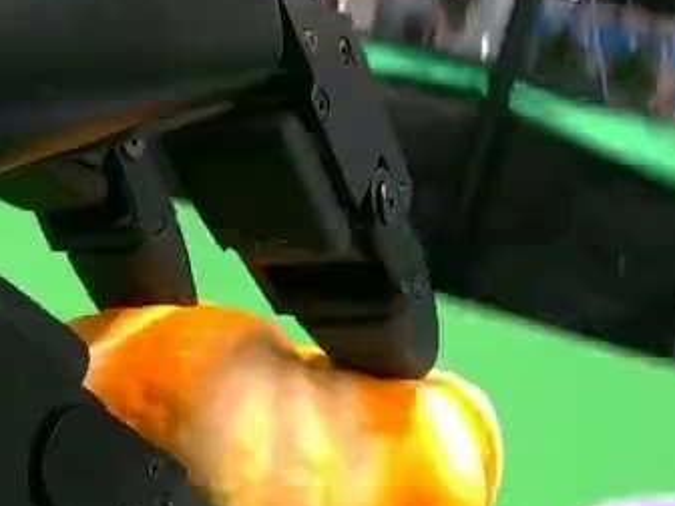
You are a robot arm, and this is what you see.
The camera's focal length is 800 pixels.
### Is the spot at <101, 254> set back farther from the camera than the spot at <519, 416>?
No.

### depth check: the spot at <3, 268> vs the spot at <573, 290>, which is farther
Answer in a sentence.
For the spot at <3, 268> versus the spot at <573, 290>, the deeper object is the spot at <573, 290>.

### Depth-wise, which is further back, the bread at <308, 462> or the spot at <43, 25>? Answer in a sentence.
Looking at the bread at <308, 462> and the spot at <43, 25>, the one further back is the bread at <308, 462>.

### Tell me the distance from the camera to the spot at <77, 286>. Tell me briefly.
The spot at <77, 286> is at a depth of 34.4 centimeters.

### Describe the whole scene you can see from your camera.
Black mechanical fingers are pressed against a shiny orange-yellow object that looks like a piece of bread. Behind it is a bright green surface with a wide dark shape across it. The far background is blurry, and the edge of something whitish shows in the bottom right corner.

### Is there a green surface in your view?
Yes, there is a bright green surface in view.

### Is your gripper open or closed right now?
Partly closed, around an object.

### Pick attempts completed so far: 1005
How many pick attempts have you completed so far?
I have completed 1005 pick attempts so far.

